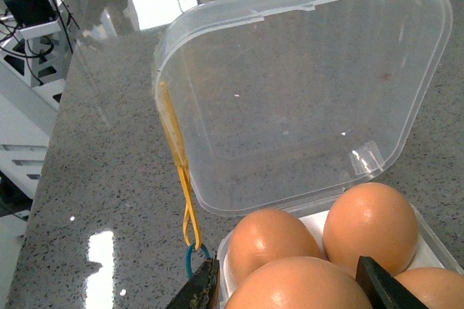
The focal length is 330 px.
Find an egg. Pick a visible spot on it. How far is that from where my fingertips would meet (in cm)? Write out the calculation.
Where the fingertips would meet: pixel (280, 269), depth ≈ 10.0 cm
Egg: pixel (371, 221), depth ≈ 13.8 cm
Ahead = object depth − fingertip depth = 13.8 − 10.0 = 3.8 cm
Right of the fingertips ≈ 4.1 cm
Down from the fingertips ≈ -1.1 cm
Distance = √(ahead² + right² + down²) = √(3.8² + 4.1² + (-1.1)²) = 5.7 cm
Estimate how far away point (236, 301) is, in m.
0.080
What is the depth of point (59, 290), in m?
0.200
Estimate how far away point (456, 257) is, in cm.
18.4
